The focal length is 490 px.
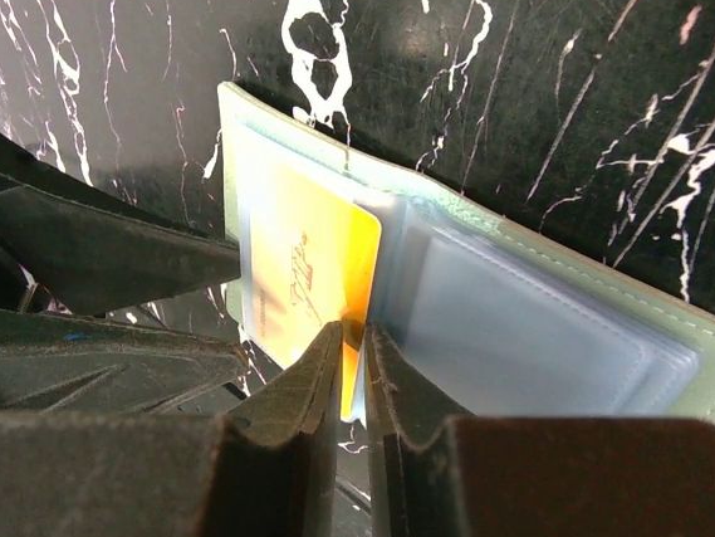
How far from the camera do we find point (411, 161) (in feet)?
0.415

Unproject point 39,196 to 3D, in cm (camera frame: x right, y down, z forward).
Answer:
(-10.3, -2.3, 15.9)

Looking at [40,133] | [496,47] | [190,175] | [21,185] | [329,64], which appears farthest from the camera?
[40,133]

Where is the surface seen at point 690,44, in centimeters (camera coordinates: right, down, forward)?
(5.5, -3.7, 8.1)

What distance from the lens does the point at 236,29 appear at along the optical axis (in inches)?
5.76

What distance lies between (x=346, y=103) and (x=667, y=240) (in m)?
0.083

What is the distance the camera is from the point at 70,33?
21.1cm

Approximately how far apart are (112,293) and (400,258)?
121 mm

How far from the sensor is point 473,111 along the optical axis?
110 mm

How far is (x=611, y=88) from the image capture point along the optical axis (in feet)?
0.298

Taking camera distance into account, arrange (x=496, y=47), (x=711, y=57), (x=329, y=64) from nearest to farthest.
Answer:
1. (x=711, y=57)
2. (x=496, y=47)
3. (x=329, y=64)

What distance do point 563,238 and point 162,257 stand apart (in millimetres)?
138

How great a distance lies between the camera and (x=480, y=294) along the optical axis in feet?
0.401

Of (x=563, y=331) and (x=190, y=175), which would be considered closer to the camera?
(x=563, y=331)

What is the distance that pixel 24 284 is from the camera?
0.195 m

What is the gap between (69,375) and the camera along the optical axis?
139 mm

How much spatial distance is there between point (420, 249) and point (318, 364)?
0.141ft

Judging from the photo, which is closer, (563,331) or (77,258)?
(563,331)

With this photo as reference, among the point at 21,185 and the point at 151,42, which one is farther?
the point at 151,42

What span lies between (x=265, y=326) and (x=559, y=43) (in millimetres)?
139

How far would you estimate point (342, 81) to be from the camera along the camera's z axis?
130mm

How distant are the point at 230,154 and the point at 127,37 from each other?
0.216 ft

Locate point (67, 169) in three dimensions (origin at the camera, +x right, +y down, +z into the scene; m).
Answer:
(-0.167, -0.057, 0.280)
